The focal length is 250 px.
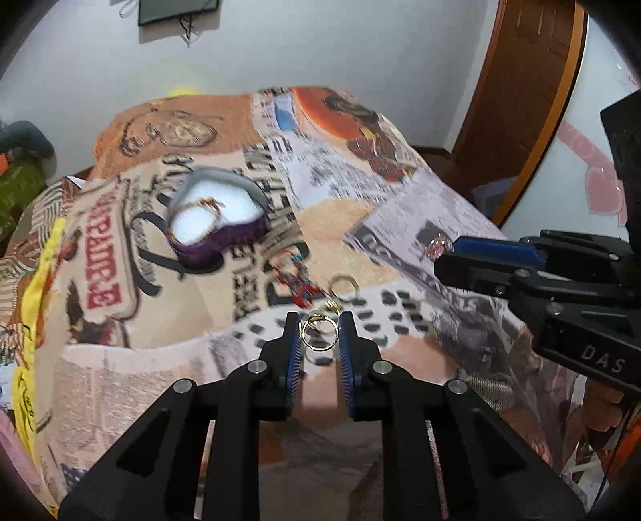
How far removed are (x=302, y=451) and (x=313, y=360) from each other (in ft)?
0.188

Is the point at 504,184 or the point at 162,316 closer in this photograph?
the point at 162,316

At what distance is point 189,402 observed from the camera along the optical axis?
59 mm

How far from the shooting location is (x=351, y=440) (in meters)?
0.103

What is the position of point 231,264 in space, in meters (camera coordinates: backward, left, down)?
(-0.217, 0.083, 0.005)

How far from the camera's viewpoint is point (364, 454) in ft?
0.312

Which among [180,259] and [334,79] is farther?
[334,79]

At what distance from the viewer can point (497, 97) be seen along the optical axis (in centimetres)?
120.8

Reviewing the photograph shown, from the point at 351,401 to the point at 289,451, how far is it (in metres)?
0.062

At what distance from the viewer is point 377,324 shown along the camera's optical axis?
0.162 m

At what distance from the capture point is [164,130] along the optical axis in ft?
1.306

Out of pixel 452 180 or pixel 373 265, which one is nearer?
pixel 373 265

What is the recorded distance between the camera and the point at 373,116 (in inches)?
23.55

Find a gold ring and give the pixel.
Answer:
(319, 332)

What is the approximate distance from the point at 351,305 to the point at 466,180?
6.809 ft

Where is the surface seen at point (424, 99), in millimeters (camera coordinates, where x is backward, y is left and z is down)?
(-1471, -785, -1211)

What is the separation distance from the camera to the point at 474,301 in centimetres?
18.5

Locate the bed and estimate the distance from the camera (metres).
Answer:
(401, 209), 0.292 metres

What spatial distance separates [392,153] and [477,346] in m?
0.484
